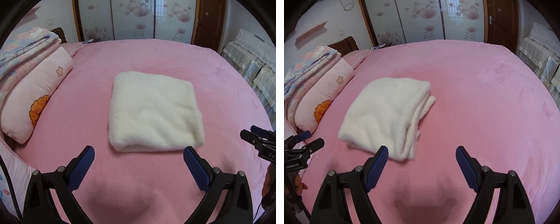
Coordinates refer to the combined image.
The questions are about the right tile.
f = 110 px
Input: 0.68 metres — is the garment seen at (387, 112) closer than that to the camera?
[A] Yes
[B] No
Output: A
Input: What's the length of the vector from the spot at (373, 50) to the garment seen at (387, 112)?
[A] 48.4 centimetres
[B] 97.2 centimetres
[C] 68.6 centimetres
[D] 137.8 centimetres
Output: D
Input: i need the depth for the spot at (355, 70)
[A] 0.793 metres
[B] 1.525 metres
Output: A
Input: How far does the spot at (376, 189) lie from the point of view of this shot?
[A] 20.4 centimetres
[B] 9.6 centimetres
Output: A
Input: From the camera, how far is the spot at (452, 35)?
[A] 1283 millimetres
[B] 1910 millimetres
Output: A
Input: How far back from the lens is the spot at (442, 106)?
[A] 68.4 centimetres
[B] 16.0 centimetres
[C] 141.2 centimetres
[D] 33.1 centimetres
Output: D
